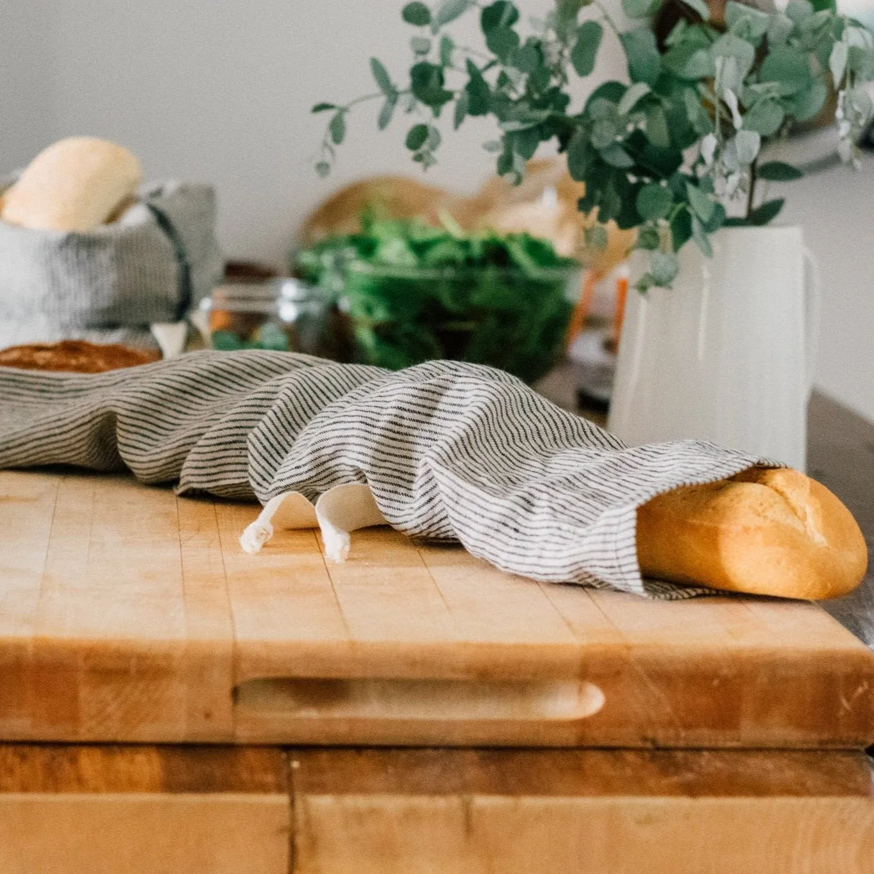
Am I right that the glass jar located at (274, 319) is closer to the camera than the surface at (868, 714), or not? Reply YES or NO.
NO
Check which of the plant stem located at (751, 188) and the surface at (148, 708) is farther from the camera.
plant stem located at (751, 188)
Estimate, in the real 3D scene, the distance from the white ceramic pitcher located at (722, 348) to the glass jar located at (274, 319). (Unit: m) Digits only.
0.494
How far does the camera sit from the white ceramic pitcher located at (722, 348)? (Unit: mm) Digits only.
1361
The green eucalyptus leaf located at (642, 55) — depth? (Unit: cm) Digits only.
129.2
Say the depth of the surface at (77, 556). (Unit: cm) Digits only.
107.4
